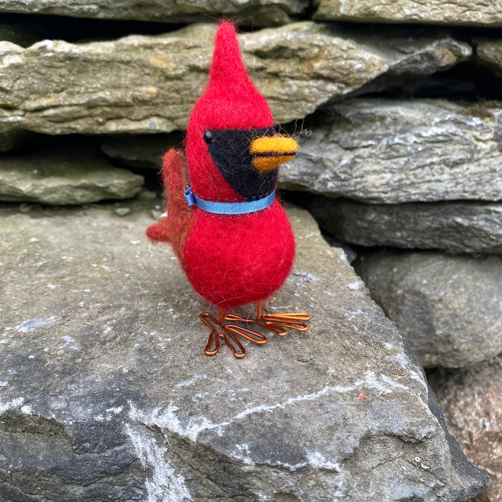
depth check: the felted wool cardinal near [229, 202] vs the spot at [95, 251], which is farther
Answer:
The spot at [95, 251]
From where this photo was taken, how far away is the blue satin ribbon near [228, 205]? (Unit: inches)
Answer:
9.9 in
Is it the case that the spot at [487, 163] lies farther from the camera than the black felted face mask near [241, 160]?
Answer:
Yep
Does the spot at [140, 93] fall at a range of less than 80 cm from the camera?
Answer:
Yep
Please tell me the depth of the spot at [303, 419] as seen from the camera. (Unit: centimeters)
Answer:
24.1 cm
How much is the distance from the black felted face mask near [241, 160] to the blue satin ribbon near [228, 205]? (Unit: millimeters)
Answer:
18 mm
